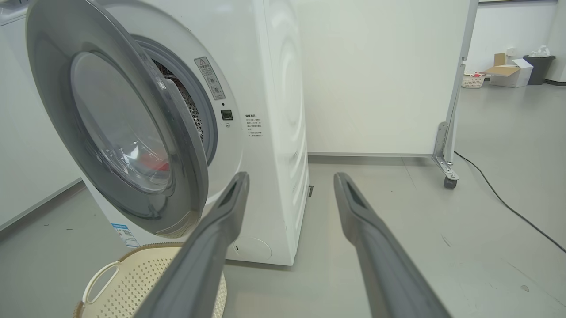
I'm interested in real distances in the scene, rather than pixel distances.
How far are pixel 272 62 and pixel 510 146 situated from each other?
136.7 centimetres

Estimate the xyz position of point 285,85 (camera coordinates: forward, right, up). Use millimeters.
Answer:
(485, 7, 203)

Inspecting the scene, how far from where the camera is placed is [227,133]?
1.468 feet

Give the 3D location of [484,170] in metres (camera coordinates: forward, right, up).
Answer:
(0.906, 0.874, 0.023)

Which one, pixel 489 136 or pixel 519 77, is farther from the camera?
pixel 519 77

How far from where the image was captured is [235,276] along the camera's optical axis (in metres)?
0.62

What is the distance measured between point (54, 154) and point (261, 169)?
1194mm

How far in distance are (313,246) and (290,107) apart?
42.3 centimetres

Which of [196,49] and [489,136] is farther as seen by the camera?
[489,136]

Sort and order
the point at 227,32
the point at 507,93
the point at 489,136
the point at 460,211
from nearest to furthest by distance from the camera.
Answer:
the point at 227,32, the point at 460,211, the point at 489,136, the point at 507,93

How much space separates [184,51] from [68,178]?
1.18m

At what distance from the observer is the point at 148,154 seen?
528mm

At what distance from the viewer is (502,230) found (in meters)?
0.63

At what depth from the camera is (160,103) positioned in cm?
26.4

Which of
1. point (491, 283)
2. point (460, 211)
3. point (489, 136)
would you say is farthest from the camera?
point (489, 136)

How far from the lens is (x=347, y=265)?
1.978 feet

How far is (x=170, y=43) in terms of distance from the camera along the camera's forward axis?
0.38m

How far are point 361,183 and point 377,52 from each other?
1.650 ft

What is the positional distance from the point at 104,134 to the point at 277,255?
0.52 m

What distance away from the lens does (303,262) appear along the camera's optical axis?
63.2cm

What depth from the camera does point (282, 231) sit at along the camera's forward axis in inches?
21.11

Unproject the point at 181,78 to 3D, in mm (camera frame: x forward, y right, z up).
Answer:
(404, -188, 182)
